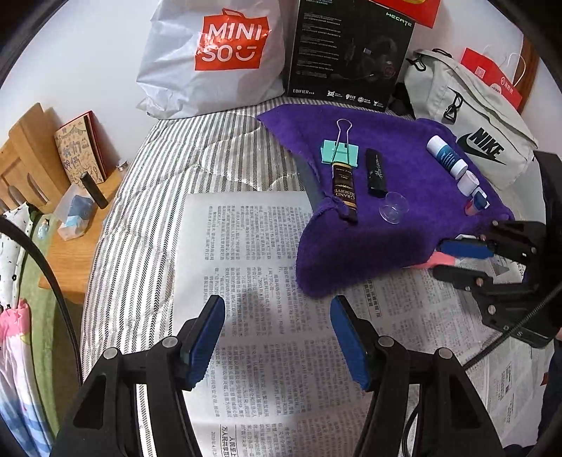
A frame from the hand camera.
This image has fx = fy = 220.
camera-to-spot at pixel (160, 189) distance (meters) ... 0.201
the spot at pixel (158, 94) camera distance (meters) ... 0.232
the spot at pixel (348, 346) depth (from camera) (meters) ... 0.081
